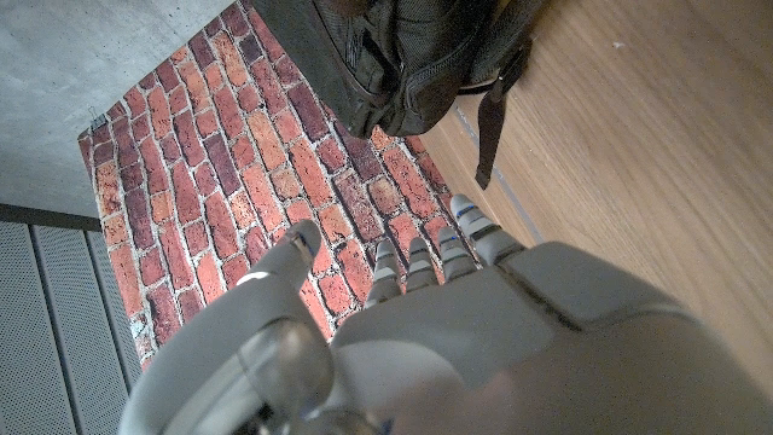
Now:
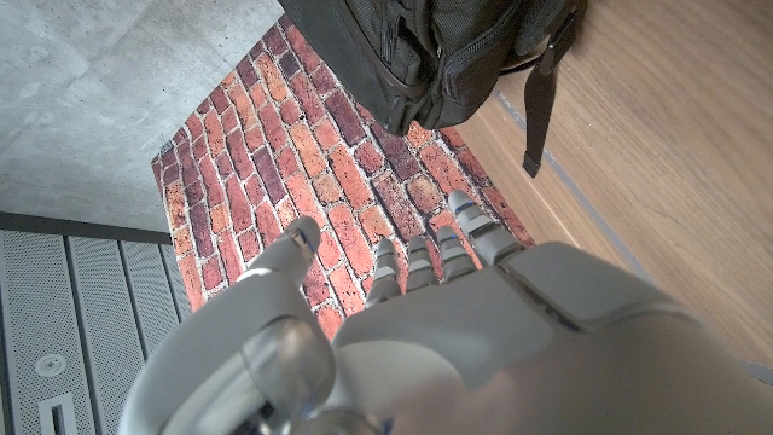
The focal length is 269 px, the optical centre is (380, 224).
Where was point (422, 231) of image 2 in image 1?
[381, 232]
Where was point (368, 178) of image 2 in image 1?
[330, 175]
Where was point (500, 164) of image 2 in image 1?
[456, 174]
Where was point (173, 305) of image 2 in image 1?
[101, 302]
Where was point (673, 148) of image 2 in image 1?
[593, 179]
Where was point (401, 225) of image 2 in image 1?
[361, 225]
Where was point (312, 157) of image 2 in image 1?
[271, 149]
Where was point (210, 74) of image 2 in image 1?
[157, 45]
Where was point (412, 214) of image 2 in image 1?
[372, 215]
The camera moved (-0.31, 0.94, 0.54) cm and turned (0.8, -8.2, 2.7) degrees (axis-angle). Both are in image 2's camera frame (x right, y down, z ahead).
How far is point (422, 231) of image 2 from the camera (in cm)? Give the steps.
Same point in image 1: (381, 232)
Lens distortion: small
With the camera's turn undone = (381, 232) rotated by (-0.8, 8.2, -2.7) degrees = (420, 235)
Parallax in y = 235 - 231 = 4 px, too small to triangulate
Estimated depth: about 62.3 cm
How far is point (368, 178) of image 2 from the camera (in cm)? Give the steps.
Same point in image 1: (330, 175)
Lens distortion: small
With the camera's turn undone = (330, 175) rotated by (-0.8, 8.2, -2.7) degrees = (367, 181)
Parallax in y = 181 - 178 = 3 px, too small to triangulate
Estimated depth: about 69.4 cm
